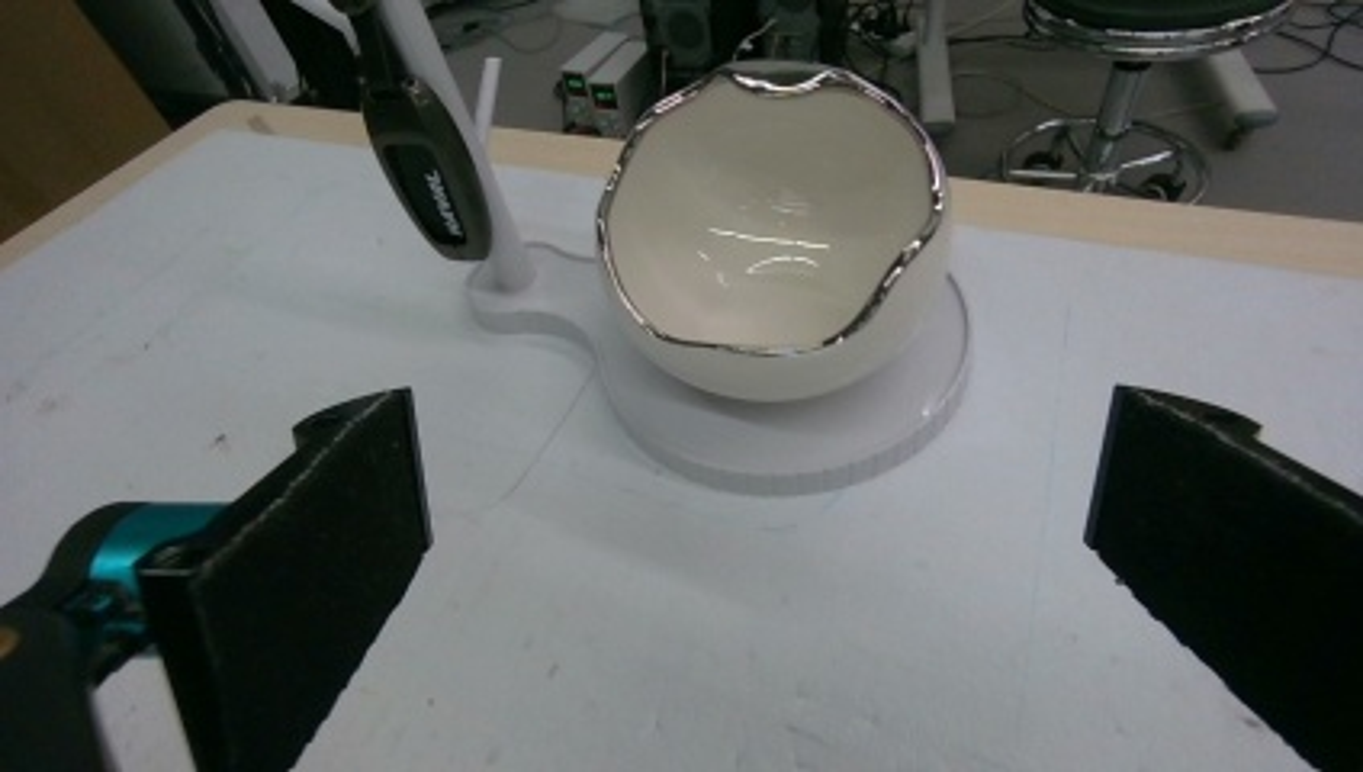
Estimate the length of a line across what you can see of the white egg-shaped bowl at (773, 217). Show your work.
Real size ≈ 12.6 cm
Edge pixels: (774, 62), (774, 400)
Apparent size = 400 − 62 = 338 px
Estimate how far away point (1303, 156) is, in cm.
137.1
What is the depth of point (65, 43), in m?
1.42
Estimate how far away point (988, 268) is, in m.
0.34
